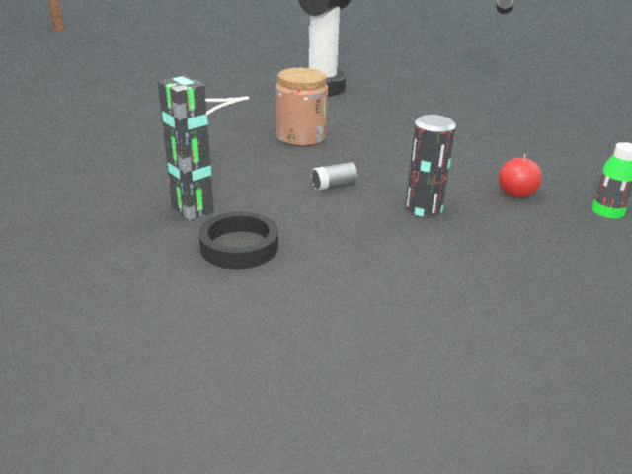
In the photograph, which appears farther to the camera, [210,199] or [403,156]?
[403,156]

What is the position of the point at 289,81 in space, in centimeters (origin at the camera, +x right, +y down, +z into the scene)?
(-4.3, -25.3, 98.3)

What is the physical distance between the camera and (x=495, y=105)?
1252 millimetres

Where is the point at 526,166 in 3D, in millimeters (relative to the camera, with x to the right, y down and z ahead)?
(304, -102, 868)

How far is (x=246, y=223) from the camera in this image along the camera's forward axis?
789 mm

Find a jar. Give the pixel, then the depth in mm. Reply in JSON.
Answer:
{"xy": [301, 107], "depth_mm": 996}

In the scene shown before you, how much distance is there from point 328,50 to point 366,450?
0.925 meters

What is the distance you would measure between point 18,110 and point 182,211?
0.551 m

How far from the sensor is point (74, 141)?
1032 millimetres

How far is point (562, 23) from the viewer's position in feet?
6.396

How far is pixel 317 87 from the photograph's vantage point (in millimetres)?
992

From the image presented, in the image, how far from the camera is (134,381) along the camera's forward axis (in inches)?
22.15

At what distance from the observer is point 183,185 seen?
2.594 ft

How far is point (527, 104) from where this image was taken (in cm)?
126.3

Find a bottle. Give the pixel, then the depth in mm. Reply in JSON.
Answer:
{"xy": [615, 184], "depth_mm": 830}

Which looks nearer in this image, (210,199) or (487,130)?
(210,199)

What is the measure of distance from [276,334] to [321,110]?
50.4 cm

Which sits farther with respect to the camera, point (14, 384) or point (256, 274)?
point (256, 274)

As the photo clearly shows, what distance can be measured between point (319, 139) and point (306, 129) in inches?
1.35
